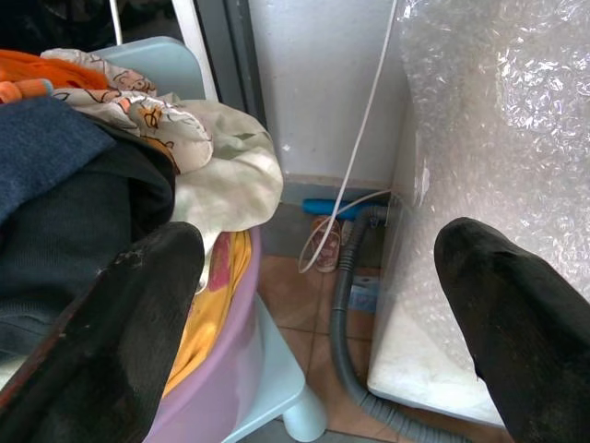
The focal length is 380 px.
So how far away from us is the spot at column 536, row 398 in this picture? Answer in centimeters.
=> Approximately 6.3 cm
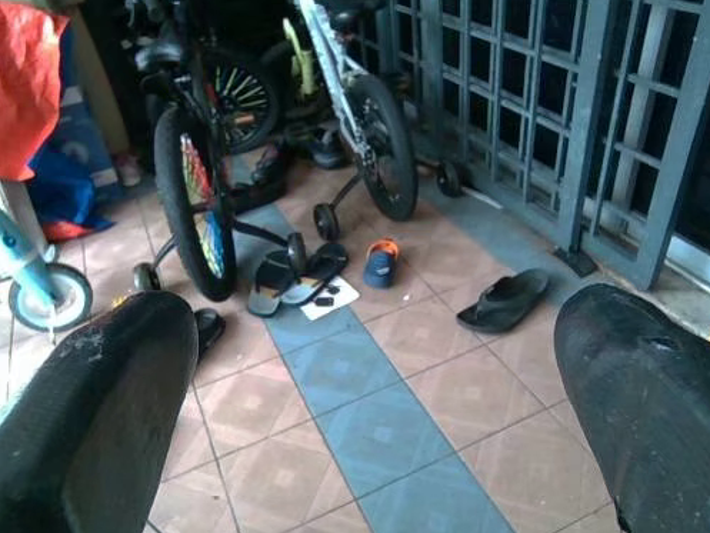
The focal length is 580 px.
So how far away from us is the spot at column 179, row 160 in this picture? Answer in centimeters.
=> Approximately 116.9 cm
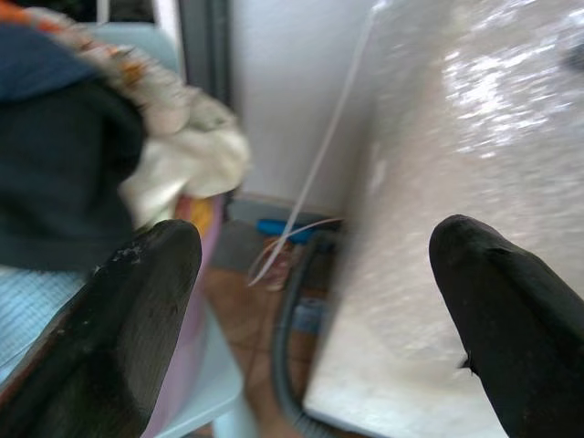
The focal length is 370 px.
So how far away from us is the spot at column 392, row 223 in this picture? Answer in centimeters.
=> Approximately 29.4 cm
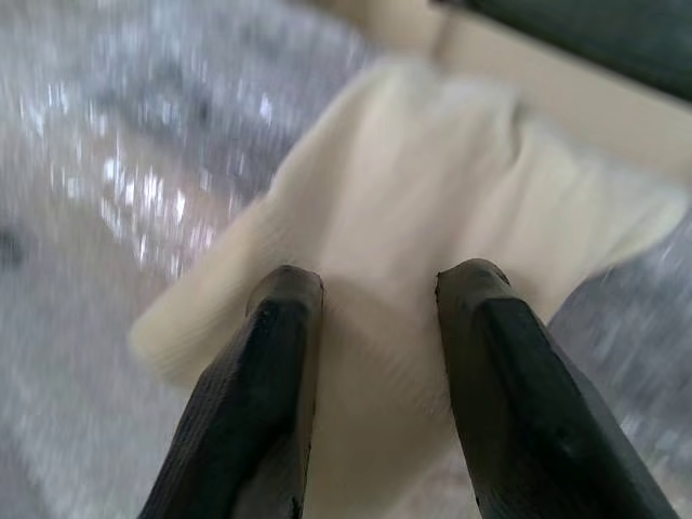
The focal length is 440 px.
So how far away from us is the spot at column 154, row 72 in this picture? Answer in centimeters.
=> Approximately 12.6 cm
